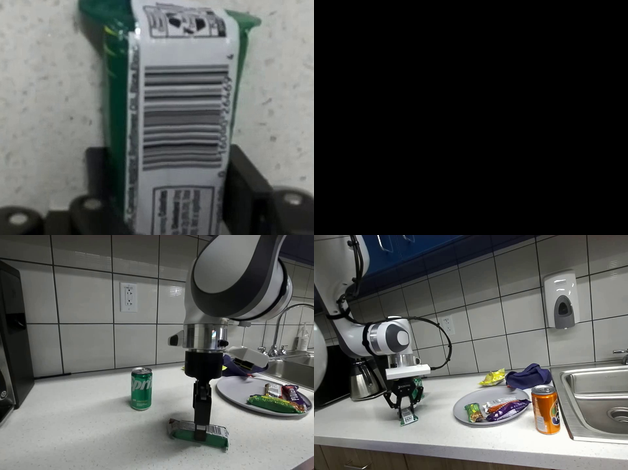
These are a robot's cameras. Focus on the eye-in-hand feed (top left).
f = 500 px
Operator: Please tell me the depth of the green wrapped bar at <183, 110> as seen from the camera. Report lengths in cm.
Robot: It's about 14.8 cm away.
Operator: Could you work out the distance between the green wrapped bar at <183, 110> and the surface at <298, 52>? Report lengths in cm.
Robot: 5.9 cm
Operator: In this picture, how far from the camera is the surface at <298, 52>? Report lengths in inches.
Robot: Somewhere near 7.3 in.
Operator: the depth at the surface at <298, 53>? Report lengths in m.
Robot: The surface at <298, 53> sits about 0.185 m away.
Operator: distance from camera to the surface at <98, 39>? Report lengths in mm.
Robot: The depth is 160 mm.
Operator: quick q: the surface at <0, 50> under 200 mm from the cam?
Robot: yes
